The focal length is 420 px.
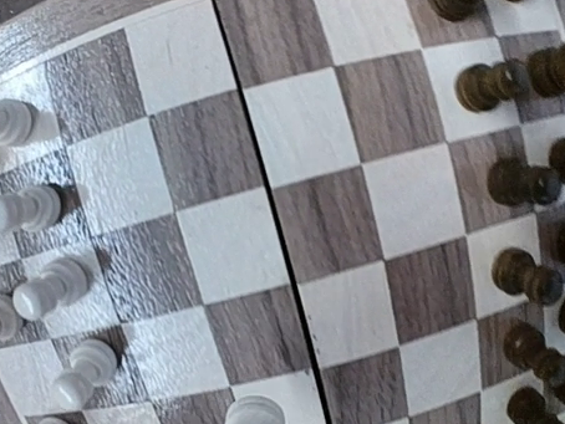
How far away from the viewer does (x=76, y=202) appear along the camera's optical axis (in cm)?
12.4

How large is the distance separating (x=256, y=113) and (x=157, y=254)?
0.053 m

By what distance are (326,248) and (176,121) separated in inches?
2.34

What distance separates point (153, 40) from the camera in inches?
4.68

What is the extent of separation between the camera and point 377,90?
12.3 centimetres

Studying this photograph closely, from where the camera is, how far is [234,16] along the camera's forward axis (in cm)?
11.9

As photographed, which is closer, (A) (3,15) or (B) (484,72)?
(B) (484,72)

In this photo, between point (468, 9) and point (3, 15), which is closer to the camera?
point (468, 9)

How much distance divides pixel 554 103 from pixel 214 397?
15.7cm

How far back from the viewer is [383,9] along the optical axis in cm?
12.1

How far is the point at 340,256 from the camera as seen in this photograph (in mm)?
129

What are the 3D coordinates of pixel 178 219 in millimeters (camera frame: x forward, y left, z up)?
(126, 31, -2)

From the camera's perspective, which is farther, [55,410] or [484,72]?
[55,410]

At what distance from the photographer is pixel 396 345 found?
13.3 cm

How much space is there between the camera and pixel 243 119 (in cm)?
12.3

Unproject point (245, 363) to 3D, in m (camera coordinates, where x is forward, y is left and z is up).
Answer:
(0.132, 0.012, -0.049)

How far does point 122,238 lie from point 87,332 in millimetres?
37

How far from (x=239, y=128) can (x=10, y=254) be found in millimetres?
90

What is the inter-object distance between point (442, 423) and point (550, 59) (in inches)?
5.23

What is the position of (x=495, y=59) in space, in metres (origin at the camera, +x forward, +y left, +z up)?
(0.124, -0.072, 0.052)

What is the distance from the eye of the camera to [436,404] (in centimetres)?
13.7
